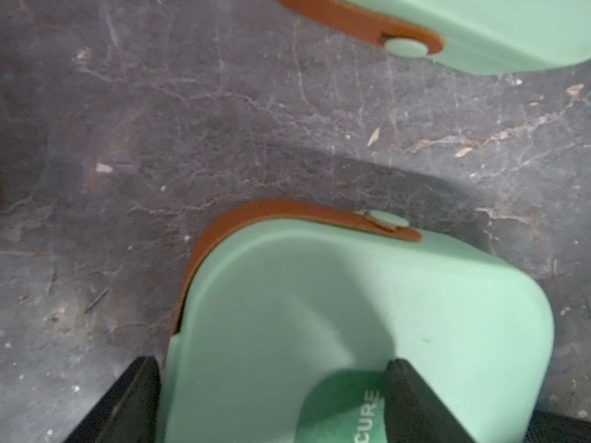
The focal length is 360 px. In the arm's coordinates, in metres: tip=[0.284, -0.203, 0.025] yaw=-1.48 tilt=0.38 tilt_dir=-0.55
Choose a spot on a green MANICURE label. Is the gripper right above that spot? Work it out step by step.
Green MANICURE label: pixel (328, 421)
Going straight down, the gripper lands at: (268, 382)
Offset right in the image ~ 0.014 m
Offset up in the image ~ -0.007 m
Image right, in the arm's axes = (cos(yaw), sin(yaw)) = (cos(-1.48), sin(-1.48)) = (0.091, -0.996)
Image up, in the arm's axes = (-sin(yaw), cos(yaw)) = (0.996, 0.091)
Move = offset right * image right + offset up * image up = 0.014 * (0.091, -0.996) + (-0.007) * (0.996, 0.091) = (-0.006, -0.015) m
New position = tip + move = (0.284, -0.203) + (-0.006, -0.015) = (0.278, -0.218) m
Length of the move = sqrt((-0.006)**2 + (-0.015)**2) = 0.016 m
Lined up (within 0.02 m)? 0.016 < 0.02, so yes
